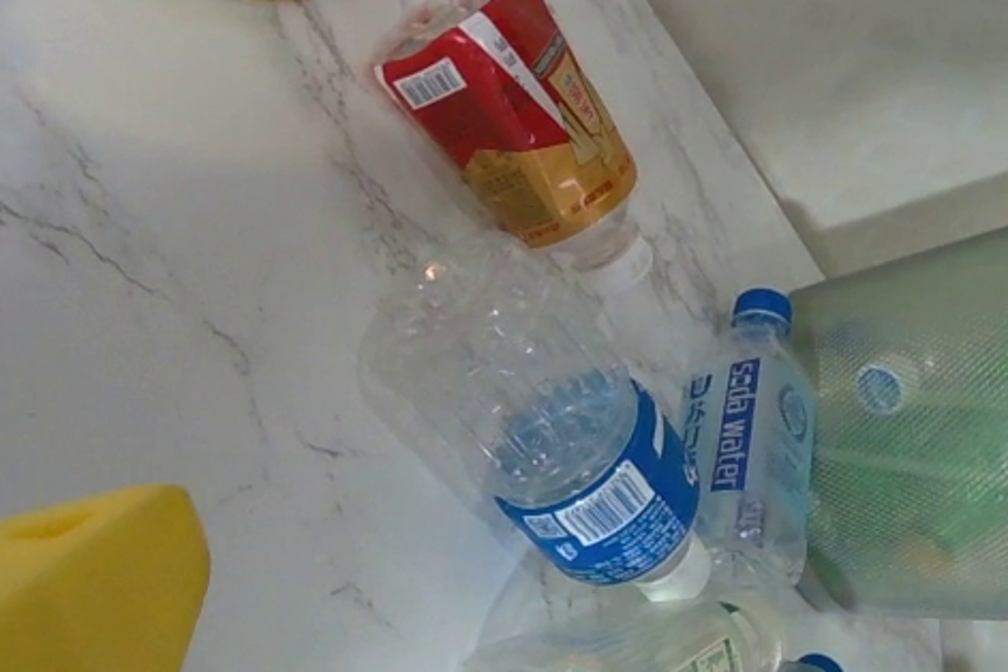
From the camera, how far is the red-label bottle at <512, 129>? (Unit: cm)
Around 28.9 centimeters.
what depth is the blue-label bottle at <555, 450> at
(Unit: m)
Around 0.282 meters.
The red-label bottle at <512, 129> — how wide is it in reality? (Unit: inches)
Around 2.3 inches.
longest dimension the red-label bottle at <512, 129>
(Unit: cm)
Around 9.2 centimeters.
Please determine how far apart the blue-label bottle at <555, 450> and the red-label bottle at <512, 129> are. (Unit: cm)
Around 11.0 centimeters.
